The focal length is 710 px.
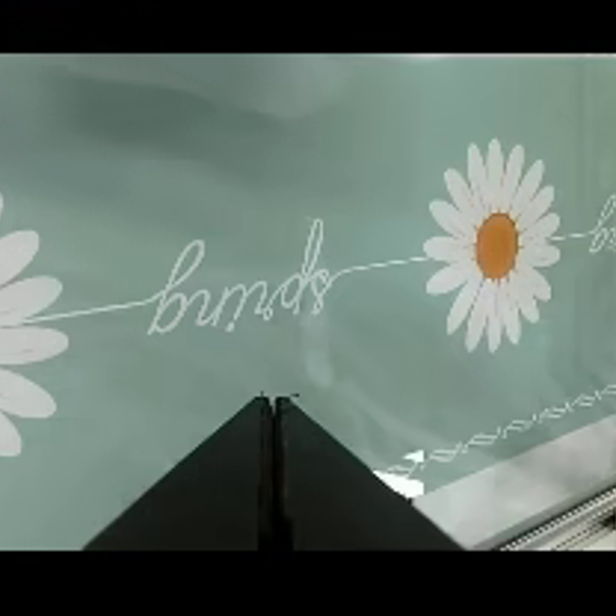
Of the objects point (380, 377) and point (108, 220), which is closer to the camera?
point (108, 220)

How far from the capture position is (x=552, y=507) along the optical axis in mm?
485

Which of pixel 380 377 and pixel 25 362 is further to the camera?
pixel 380 377

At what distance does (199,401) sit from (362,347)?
94 mm

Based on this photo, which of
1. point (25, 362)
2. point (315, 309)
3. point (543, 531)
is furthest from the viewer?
point (543, 531)

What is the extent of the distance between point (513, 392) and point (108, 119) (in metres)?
0.294

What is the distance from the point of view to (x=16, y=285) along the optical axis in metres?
0.255

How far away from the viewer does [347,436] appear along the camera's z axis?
14.25 inches

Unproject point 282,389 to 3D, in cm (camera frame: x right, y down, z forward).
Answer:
(-1.2, 3.8, 33.4)

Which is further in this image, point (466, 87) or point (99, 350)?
point (466, 87)

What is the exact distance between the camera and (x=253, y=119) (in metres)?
0.309

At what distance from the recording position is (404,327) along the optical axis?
1.239ft

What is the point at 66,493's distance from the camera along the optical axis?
0.903ft

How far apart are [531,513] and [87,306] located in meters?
0.333

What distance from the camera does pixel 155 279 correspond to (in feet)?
0.947

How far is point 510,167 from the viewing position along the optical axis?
417 millimetres

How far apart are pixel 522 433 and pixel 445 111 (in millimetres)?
207

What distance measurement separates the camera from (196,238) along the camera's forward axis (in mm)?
298

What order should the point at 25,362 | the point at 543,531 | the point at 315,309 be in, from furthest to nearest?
1. the point at 543,531
2. the point at 315,309
3. the point at 25,362

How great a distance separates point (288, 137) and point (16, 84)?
11.9 centimetres

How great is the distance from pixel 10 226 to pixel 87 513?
0.117m

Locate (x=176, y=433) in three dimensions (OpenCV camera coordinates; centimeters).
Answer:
(-5.6, 5.4, 30.2)

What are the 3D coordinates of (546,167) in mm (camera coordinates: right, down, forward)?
(144, -85, 437)
